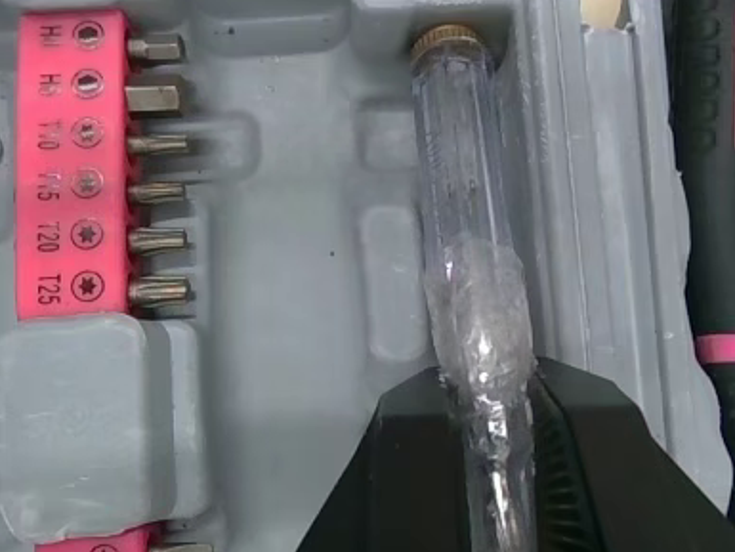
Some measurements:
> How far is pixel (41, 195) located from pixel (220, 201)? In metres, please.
0.025 m.
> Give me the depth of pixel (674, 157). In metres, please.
0.112 m.
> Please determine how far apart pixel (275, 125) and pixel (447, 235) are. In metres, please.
0.037 m.
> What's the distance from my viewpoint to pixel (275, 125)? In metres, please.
0.120 m.
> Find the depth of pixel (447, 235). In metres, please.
0.100 m.
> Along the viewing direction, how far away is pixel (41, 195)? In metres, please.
0.107 m.
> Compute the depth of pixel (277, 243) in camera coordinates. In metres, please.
0.116 m.
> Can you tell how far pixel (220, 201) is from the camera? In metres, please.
0.117 m.
